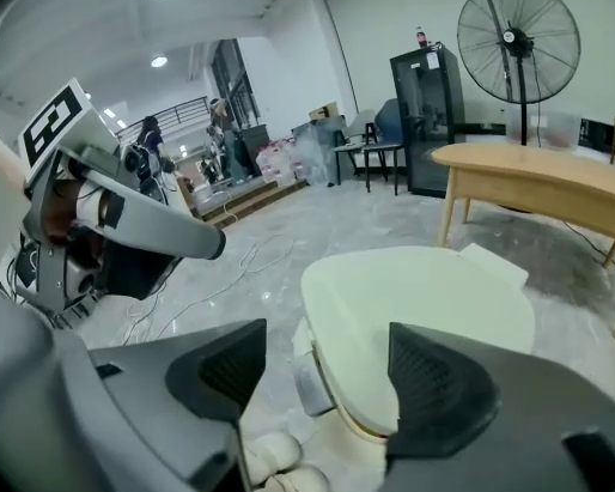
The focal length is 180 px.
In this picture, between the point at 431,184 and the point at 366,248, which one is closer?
the point at 366,248

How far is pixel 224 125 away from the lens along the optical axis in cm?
270.9

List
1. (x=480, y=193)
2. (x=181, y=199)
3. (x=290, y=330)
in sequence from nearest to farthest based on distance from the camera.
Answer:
(x=480, y=193) < (x=290, y=330) < (x=181, y=199)

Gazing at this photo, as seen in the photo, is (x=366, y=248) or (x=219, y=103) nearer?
(x=366, y=248)

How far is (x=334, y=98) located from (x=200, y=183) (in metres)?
6.879

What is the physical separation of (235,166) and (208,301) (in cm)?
269.3

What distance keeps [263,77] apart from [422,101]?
336.4 centimetres

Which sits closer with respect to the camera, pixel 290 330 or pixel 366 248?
pixel 290 330

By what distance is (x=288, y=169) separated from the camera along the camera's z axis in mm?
2470

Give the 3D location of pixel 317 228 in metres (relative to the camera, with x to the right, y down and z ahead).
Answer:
(0.075, -0.135, 1.348)

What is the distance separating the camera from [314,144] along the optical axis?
78.01 inches

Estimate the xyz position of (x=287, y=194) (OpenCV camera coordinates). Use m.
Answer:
(-0.281, -0.711, 2.448)

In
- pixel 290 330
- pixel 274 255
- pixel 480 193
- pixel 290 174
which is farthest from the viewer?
pixel 290 174

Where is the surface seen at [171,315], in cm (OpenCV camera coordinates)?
(-87.8, 44.7, 100.3)

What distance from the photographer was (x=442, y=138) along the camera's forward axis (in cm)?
88.7

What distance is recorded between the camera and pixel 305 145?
2.112m

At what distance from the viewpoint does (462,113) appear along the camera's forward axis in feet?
2.804

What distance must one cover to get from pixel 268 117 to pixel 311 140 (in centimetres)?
214.9

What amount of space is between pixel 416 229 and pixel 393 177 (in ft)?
3.752

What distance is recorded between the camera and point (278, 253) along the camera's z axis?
3.997 ft

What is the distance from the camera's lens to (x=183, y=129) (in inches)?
226.67

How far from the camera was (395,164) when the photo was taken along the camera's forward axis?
127.6cm

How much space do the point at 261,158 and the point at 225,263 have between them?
179.4 centimetres
